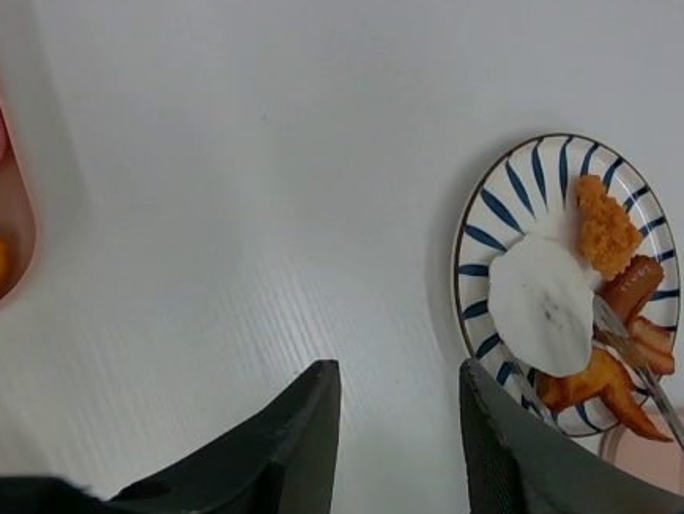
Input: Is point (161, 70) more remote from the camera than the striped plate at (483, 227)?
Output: no
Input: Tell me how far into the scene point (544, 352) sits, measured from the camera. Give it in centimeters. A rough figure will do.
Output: ~39 cm
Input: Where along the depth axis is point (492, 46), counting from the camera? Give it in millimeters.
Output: ~409 mm
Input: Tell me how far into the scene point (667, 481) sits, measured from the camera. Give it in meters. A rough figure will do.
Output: ~0.43 m
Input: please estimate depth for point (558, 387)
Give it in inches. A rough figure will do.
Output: ~15 in
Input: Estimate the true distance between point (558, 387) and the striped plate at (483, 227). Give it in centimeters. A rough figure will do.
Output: ~11 cm
